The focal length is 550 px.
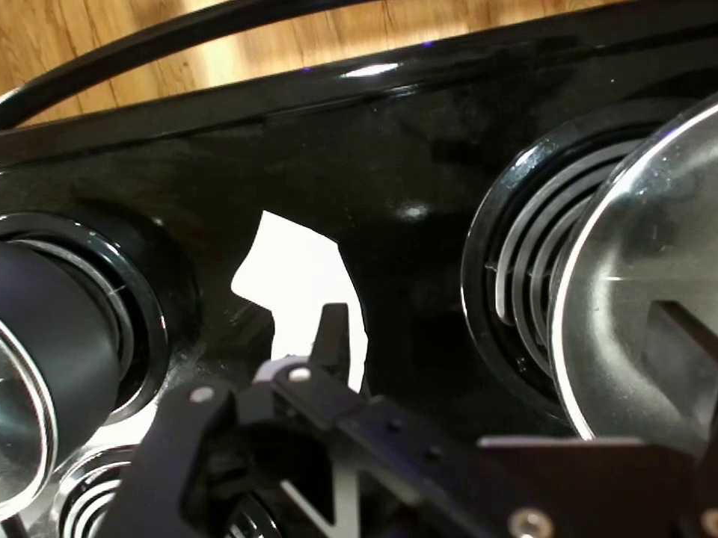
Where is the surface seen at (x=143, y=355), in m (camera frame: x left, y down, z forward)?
(0.171, 0.069, 0.453)

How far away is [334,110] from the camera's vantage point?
365 mm

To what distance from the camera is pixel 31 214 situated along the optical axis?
43.0 cm

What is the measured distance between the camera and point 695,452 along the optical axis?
14.21 inches

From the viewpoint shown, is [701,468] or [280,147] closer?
[701,468]

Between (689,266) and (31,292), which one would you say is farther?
(31,292)

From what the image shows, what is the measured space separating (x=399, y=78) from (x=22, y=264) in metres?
0.285

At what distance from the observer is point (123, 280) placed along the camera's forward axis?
0.434m

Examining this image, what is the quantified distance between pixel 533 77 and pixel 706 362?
0.252 meters

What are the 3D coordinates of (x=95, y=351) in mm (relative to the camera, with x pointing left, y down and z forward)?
(189, 60, 411)

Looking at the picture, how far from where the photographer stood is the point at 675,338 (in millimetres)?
138

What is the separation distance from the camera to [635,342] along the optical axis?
1.148 ft

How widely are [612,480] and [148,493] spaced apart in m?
0.073

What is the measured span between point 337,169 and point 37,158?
222 millimetres

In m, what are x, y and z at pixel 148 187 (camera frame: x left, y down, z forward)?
(0.152, -0.059, 0.410)

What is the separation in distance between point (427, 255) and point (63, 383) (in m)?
0.255

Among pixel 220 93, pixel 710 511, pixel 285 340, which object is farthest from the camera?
pixel 285 340

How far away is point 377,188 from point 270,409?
276 millimetres

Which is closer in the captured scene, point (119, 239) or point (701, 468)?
point (701, 468)

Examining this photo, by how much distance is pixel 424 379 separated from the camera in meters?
0.410

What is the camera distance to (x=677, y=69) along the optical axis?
313 mm

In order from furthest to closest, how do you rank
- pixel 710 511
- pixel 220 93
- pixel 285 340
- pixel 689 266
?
pixel 285 340 → pixel 220 93 → pixel 689 266 → pixel 710 511

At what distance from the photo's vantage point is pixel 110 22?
138.3cm
